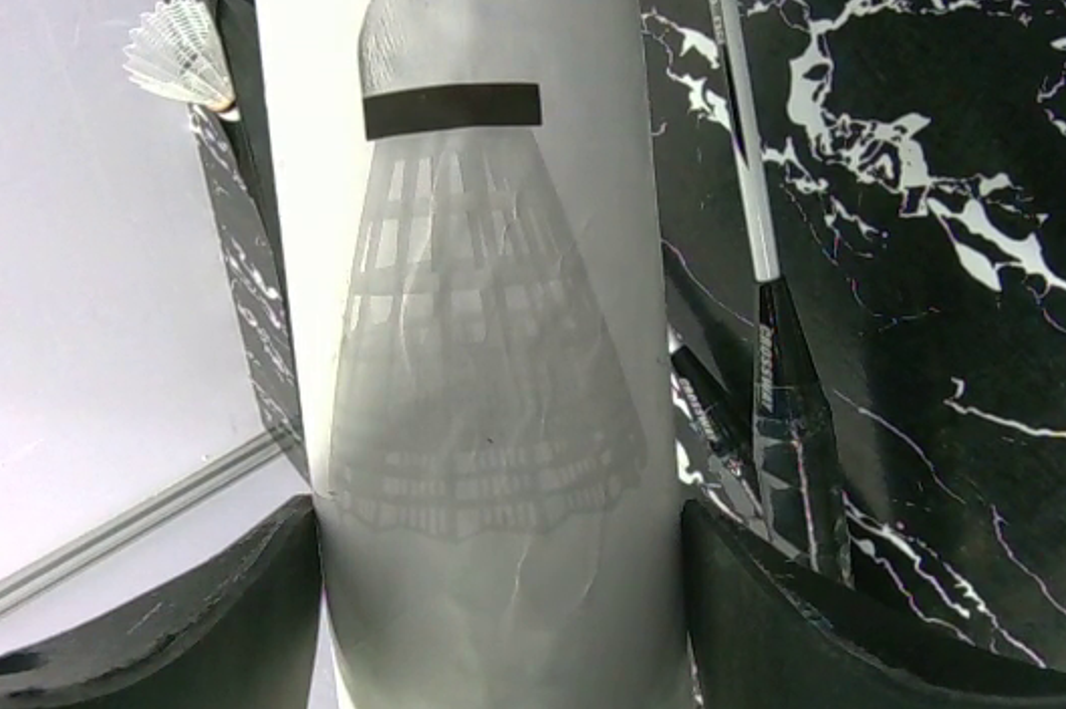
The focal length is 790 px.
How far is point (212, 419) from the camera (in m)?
1.008
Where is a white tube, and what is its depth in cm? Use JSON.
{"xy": [456, 79], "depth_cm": 10.8}
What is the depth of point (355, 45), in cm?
11.1
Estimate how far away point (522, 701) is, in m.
0.120
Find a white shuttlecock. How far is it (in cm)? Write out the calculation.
Position in the image: (174, 53)
Edge pixels: (174, 98), (206, 9)
Apparent size = √((206 − 174)² + (98 − 9)²) = 95 px
Actual size ≈ 5.9 cm
Depth = focal length × actual size ÷ apparent size = 790 × 5.9 ÷ 95 = 49.1 cm
